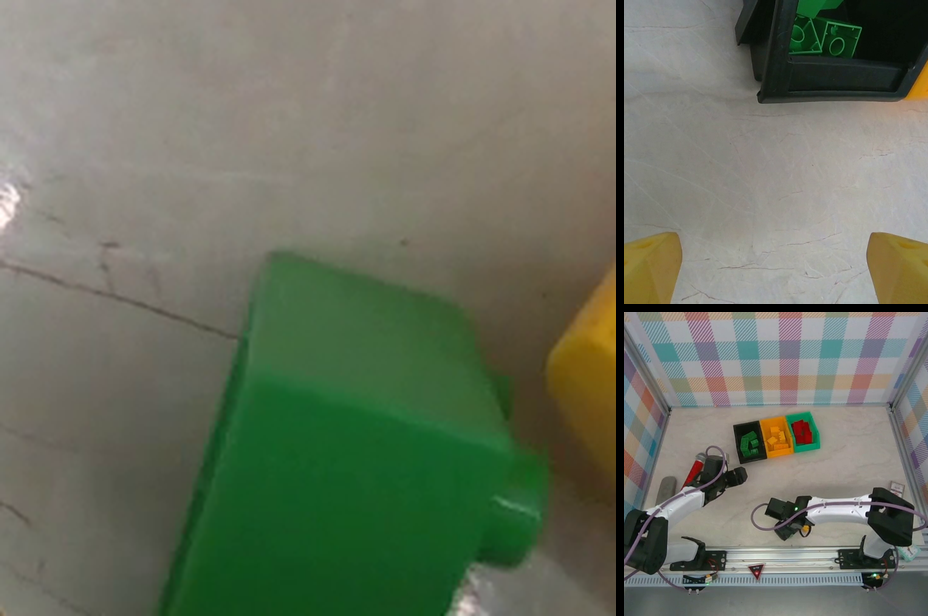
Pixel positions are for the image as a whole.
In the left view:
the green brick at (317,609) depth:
7.6 centimeters
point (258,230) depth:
10.3 centimeters
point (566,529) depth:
11.2 centimeters
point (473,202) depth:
10.2 centimeters
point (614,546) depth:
11.2 centimeters
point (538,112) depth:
9.9 centimeters
